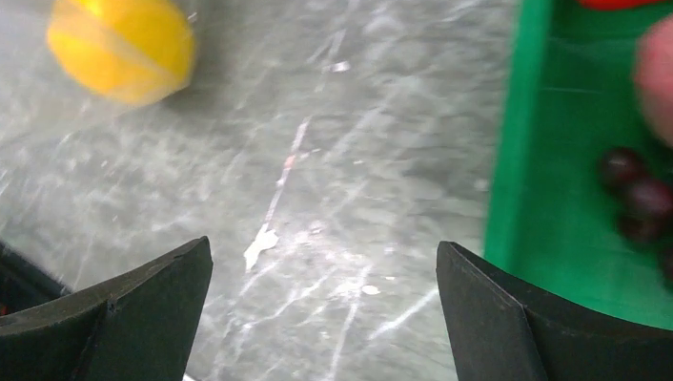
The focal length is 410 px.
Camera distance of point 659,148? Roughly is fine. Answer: Close to 21 centimetres.
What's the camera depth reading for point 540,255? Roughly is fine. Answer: The camera is 23 centimetres from point 540,255.
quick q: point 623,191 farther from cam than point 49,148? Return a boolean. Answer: False
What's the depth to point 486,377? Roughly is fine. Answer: Around 10 centimetres.
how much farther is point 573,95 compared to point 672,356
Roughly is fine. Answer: The gap is 17 centimetres.
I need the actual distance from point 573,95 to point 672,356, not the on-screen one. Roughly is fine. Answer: Approximately 21 centimetres.
